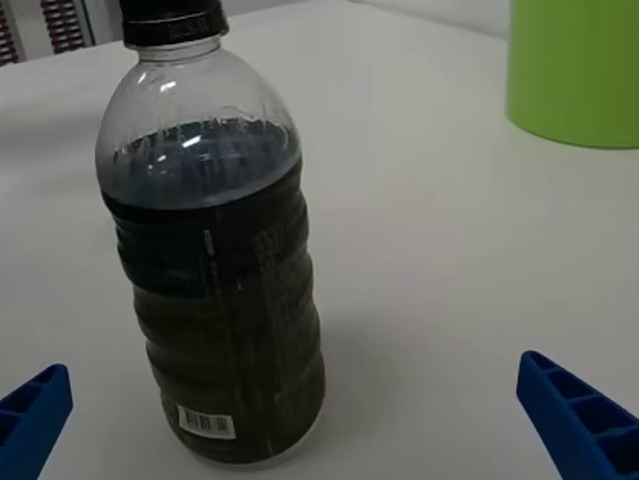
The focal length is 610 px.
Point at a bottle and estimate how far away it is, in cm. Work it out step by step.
Position in the image: (221, 232)
Endpoints: (117, 232), (302, 192)
Apparent size = sqrt((302 - 117)^2 + (232 - 192)^2) = 189 px
Actual size ≈ 6.1 cm
Depth = focal length * actual size / apparent size = 610 * 6.1 / 189 = 19.7 cm
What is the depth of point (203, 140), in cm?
17.6
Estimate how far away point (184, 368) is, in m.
0.21
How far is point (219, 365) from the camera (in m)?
0.21
